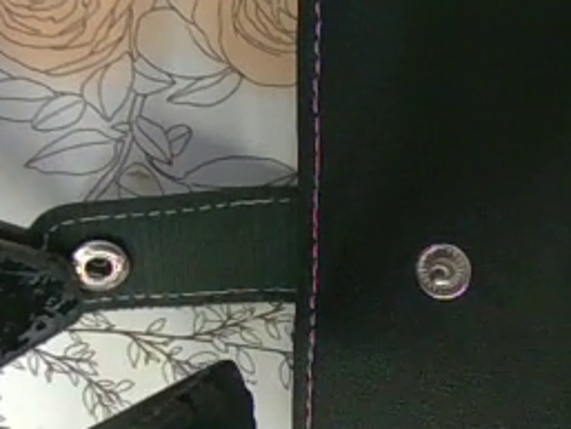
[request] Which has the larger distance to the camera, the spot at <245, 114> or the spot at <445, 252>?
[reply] The spot at <245, 114>
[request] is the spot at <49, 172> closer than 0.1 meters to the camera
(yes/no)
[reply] No
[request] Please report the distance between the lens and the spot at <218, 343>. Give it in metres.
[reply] 0.186 meters
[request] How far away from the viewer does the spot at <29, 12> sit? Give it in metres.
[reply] 0.186 meters
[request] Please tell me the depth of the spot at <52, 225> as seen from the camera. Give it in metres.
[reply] 0.170 meters
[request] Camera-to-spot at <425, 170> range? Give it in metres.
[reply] 0.151 meters
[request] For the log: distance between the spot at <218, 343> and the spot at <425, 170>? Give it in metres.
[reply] 0.058 meters
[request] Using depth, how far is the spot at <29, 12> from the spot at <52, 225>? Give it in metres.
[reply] 0.041 meters
